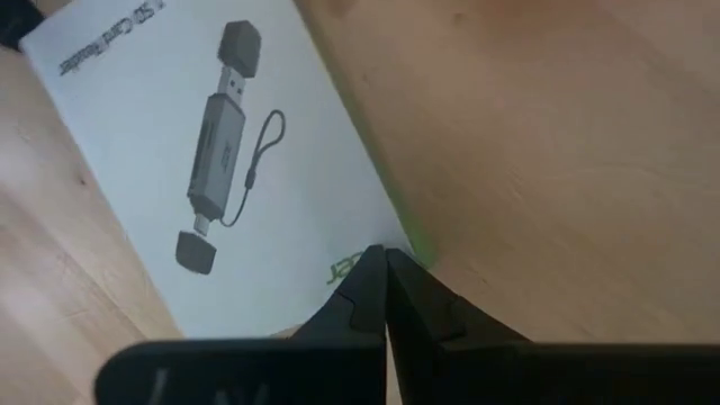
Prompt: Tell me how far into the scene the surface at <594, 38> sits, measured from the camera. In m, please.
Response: 0.094

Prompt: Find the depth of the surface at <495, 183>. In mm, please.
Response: 105

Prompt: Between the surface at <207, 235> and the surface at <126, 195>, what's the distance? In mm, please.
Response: 33

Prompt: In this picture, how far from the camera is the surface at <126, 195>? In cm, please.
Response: 12.5

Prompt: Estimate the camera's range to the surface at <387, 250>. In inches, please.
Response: 4.0

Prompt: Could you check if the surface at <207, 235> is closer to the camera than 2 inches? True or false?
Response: False

